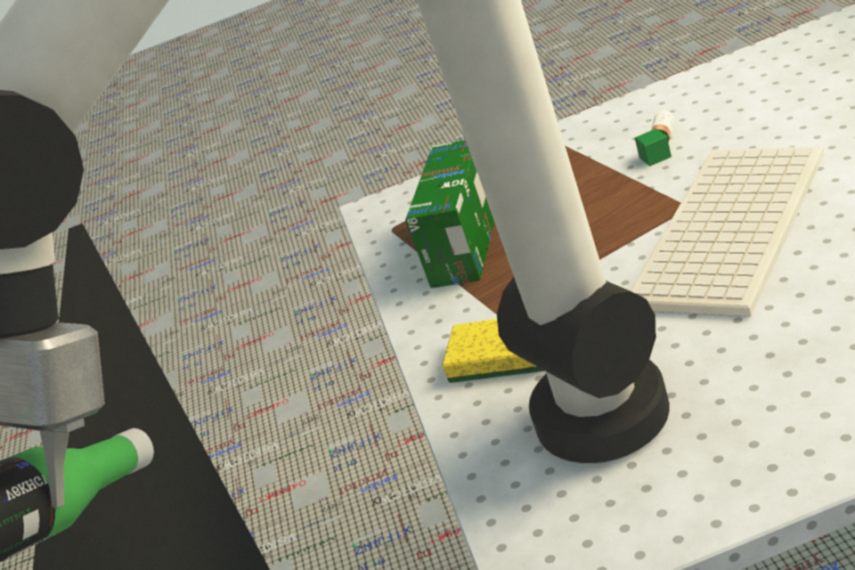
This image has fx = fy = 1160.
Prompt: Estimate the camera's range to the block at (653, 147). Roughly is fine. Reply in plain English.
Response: From the lens, the block at (653, 147) is about 5 ft away.

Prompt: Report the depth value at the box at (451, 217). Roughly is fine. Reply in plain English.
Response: The range from the camera to the box at (451, 217) is 4 ft.

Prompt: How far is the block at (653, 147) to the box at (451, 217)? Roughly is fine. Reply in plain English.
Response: The actual distance between the block at (653, 147) and the box at (451, 217) is close to 1 ft.

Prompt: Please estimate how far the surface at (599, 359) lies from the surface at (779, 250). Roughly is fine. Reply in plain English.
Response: Taking depth into account, the surface at (599, 359) and the surface at (779, 250) are 1 ft apart.

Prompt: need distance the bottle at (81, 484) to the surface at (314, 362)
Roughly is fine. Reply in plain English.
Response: Between the bottle at (81, 484) and the surface at (314, 362), the distance is 7 ft.

